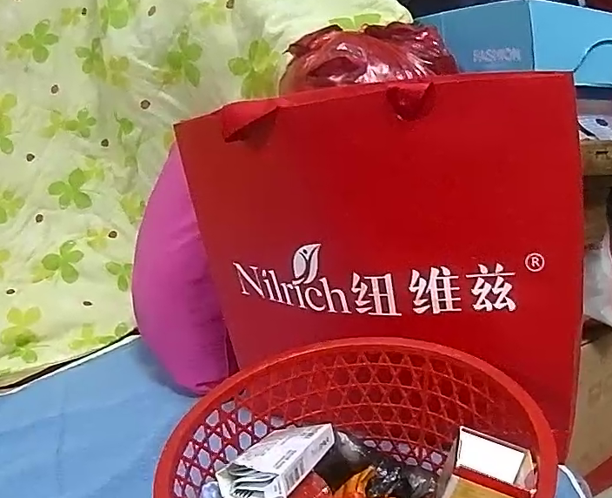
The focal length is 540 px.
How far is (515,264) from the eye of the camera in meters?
0.364

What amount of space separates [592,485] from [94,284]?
3.569 ft

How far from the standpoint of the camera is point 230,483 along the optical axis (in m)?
0.292

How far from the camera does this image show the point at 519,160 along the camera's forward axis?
1.110 ft

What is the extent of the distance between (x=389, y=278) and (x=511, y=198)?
0.354 feet

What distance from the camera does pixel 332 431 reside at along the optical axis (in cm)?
36.6

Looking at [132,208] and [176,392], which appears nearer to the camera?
[176,392]

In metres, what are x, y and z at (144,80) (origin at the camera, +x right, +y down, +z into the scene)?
(-0.292, -0.324, 0.930)

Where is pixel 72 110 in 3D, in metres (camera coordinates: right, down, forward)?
(-0.520, -0.340, 1.113)

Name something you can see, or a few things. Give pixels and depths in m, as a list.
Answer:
- pink pillow (173,303): 0.650 m
- red Nilrich paper bag (390,242): 0.385 m
- white box (290,455): 0.304 m
- green flowered quilt (43,111): 1.095 m
- blue towel (16,494): 0.515 m

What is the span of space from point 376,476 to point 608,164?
52.5 cm

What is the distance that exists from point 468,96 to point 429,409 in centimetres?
23.1

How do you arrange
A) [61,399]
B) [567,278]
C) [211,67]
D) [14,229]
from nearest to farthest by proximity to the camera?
[567,278]
[61,399]
[211,67]
[14,229]

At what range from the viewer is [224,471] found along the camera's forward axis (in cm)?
29.3

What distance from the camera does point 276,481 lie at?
0.278m

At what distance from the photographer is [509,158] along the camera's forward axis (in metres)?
0.339

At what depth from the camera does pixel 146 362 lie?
824 millimetres

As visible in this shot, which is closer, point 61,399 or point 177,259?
point 177,259
